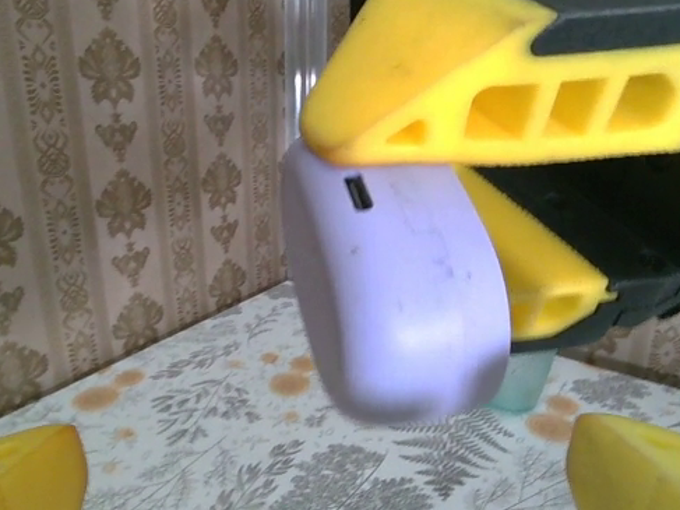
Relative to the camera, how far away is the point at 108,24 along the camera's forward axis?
1.643 ft

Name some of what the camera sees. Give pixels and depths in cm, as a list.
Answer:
- lilac charging case (394, 289): 7.8 cm

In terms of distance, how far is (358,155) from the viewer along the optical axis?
3.42 inches

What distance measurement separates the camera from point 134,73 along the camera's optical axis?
1.753ft

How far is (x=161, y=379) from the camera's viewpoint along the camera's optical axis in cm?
53.4

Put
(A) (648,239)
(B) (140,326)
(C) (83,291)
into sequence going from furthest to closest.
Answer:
(B) (140,326), (C) (83,291), (A) (648,239)

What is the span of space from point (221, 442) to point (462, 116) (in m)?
0.420

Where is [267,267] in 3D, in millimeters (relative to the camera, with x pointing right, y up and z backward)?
(-104, -18, -775)

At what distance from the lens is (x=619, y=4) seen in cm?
7.5

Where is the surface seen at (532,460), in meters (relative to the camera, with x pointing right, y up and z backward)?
(0.152, -0.163, -0.438)

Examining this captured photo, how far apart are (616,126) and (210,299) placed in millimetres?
637

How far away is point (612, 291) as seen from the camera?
0.405 ft

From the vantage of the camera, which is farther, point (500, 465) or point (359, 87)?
point (500, 465)

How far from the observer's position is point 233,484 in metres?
0.402

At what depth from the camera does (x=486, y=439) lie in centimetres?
46.3

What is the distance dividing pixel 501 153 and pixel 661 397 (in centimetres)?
53.9

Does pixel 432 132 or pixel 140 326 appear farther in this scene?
pixel 140 326
